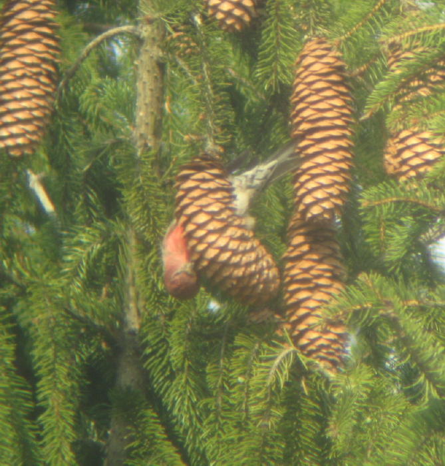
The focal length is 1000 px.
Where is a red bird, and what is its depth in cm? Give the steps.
Location: (241, 204)
Edge pixels: (167, 290), (293, 141)
Apparent span = √((293 − 167)² + (290 − 141)²) = 195 px
Physical span ≈ 14.0 cm
Depth = focal length × physical span ÷ apparent span = 1000 × 14.0 ÷ 195 = 71.8 cm
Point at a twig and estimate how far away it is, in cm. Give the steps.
Location: (90, 48)
Edge pixels: (56, 92), (131, 25)
Apparent span = √((131 − 56)² + (92 − 25)²) = 101 px
Physical span ≈ 8.4 cm
Depth = focal length × physical span ÷ apparent span = 1000 × 8.4 ÷ 101 = 83.2 cm
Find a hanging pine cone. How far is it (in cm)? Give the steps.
Location: (321, 130)
Edge pixels: (320, 38), (324, 218)
Apparent span = √((324 − 320)² + (218 − 38)²) = 180 px
Physical span ≈ 13.5 cm
Depth = focal length × physical span ÷ apparent span = 1000 × 13.5 ÷ 180 = 75.0 cm
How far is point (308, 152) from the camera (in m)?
0.751
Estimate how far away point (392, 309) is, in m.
0.647
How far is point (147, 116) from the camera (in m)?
0.819
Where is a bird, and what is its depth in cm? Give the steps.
Location: (221, 228)
Edge pixels: (193, 296), (292, 140)
Apparent span = √((292 − 193)² + (296 − 140)²) = 185 px
Physical span ≈ 13.0 cm
Depth = focal length × physical span ÷ apparent span = 1000 × 13.0 ÷ 185 = 70.3 cm
